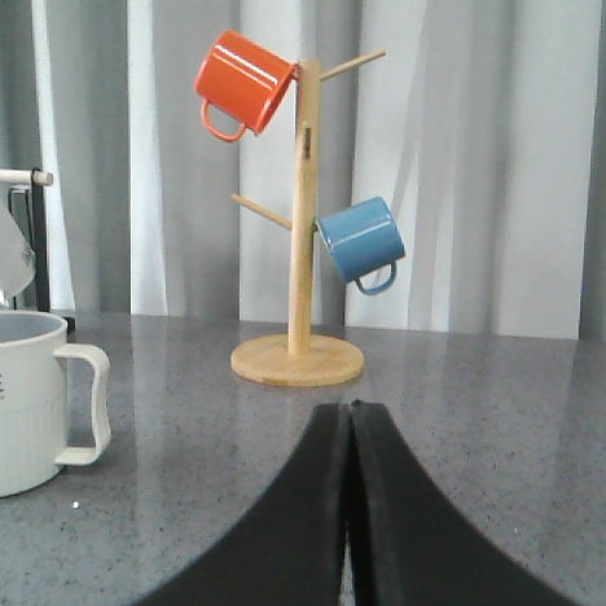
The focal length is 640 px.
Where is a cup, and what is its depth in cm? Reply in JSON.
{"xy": [3, 369], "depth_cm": 36.6}
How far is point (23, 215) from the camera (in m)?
0.66
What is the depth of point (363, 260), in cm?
59.3
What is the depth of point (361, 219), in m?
0.59
